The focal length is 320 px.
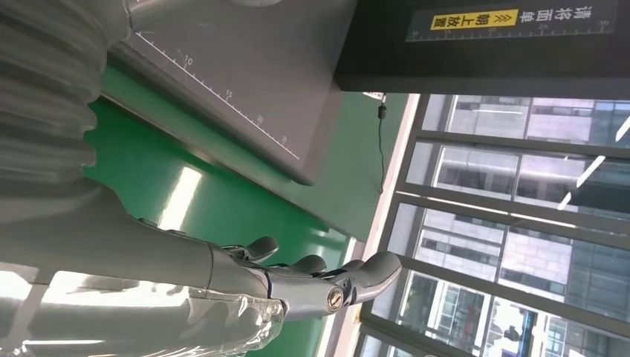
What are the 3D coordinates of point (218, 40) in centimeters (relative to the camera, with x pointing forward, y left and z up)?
(27.3, 8.2, 12.2)

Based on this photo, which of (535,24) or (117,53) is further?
(535,24)

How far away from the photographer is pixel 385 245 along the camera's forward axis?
10.166ft

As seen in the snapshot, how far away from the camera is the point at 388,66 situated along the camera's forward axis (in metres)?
0.41

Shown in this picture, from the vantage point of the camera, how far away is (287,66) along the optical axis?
35.5 centimetres

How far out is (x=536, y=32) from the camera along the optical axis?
334 mm

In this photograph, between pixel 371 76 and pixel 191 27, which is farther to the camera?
pixel 371 76

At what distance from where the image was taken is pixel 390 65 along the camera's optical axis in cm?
40.5

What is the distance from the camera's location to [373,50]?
42.2 centimetres

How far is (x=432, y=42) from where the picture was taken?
386 millimetres

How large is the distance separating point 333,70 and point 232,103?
189 millimetres

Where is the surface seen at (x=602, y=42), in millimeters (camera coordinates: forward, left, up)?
(304, -277, 135)

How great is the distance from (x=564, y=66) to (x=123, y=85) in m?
0.41

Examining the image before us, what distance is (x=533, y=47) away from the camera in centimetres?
33.2

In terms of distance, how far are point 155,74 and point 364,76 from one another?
26.6cm

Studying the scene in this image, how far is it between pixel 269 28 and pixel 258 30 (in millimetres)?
17

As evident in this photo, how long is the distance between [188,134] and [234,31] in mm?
103

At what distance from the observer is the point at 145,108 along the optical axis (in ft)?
0.87

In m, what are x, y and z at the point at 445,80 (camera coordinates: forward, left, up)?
(0.371, -0.153, 0.119)

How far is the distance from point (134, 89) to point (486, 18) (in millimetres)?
377

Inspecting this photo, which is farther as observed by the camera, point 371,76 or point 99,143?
point 371,76
